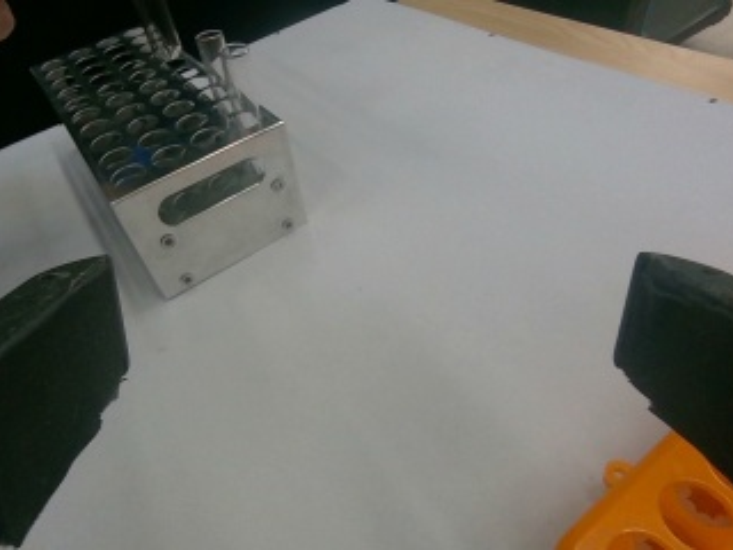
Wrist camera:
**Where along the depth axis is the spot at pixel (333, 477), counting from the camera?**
8.2 inches

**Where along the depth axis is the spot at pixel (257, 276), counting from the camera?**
11.6 inches

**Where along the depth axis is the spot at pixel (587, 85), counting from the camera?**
15.4 inches

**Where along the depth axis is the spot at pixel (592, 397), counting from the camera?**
8.7 inches

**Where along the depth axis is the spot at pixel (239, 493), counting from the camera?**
8.2 inches

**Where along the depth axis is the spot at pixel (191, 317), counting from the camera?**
11.0 inches

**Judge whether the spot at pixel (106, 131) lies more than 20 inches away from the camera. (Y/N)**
N

